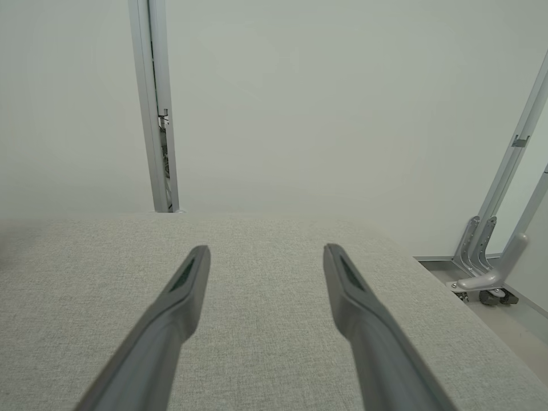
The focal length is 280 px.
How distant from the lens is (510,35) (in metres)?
0.715

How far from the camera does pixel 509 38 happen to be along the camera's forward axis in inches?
28.27

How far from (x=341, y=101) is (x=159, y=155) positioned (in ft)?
1.550

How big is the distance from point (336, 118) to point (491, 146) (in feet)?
1.638

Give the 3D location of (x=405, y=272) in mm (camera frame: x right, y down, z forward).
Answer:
(171, 89, 377)

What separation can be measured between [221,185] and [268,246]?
39.5 centimetres

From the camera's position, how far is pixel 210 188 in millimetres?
745

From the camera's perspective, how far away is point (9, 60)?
540 mm

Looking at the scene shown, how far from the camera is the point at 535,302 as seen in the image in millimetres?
781

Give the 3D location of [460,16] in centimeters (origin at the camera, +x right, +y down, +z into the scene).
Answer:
(45.0, -45.6, 67.5)

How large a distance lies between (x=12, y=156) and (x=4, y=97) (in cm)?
13.3

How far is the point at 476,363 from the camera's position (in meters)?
0.247

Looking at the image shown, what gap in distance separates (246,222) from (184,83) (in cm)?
38.4

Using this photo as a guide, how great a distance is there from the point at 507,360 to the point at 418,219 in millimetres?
705

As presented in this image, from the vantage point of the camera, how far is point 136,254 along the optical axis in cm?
33.3

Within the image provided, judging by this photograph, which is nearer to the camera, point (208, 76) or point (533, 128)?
point (208, 76)

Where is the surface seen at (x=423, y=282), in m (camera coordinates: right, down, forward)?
(0.188, 0.098, 0.361)

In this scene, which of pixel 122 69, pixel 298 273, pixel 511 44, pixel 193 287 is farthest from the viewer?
pixel 511 44

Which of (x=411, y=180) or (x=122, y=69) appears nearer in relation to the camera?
(x=122, y=69)

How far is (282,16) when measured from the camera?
1.996ft

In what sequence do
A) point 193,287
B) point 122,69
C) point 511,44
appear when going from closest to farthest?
point 193,287, point 122,69, point 511,44

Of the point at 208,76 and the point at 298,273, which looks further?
the point at 208,76

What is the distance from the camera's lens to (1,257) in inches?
11.87
